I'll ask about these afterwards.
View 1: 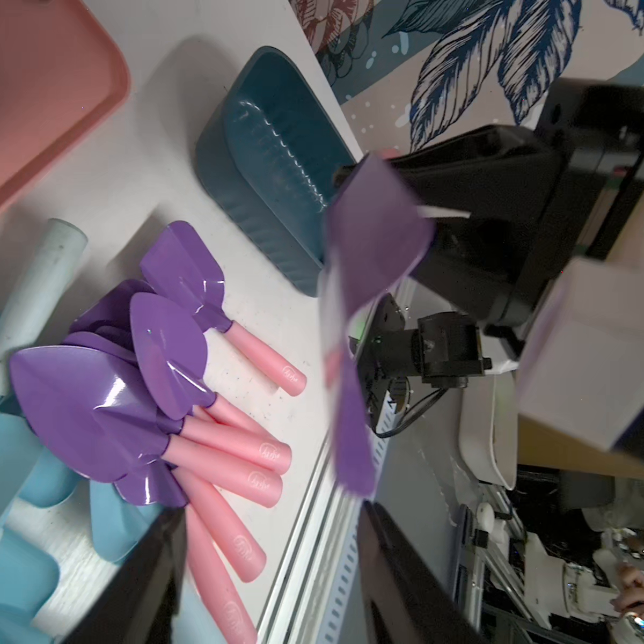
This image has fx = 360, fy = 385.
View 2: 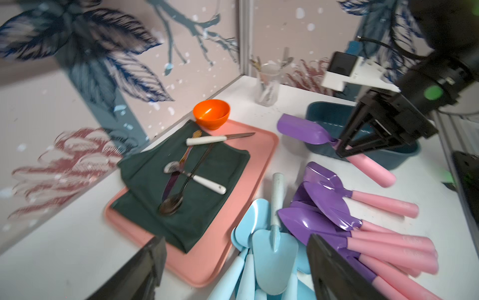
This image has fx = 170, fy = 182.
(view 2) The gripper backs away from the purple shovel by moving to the left.
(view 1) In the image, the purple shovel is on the left.
